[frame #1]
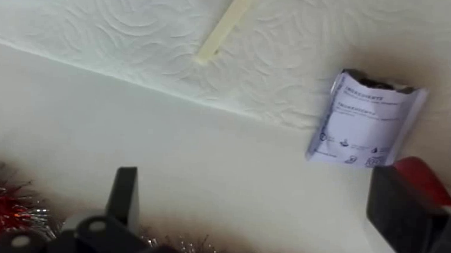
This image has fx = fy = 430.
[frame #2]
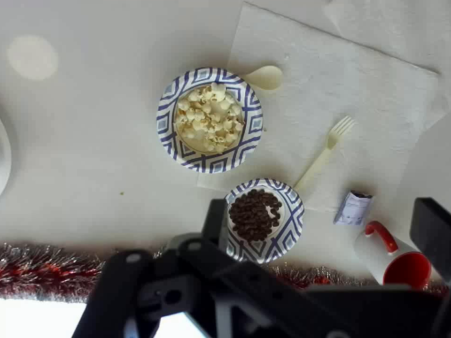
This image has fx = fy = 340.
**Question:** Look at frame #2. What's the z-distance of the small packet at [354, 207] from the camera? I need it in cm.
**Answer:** approximately 60.5cm

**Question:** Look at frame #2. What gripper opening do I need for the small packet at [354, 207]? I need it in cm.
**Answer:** approximately 5.0cm

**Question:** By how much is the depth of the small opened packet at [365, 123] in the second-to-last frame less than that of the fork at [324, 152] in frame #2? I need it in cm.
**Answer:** 29.2cm

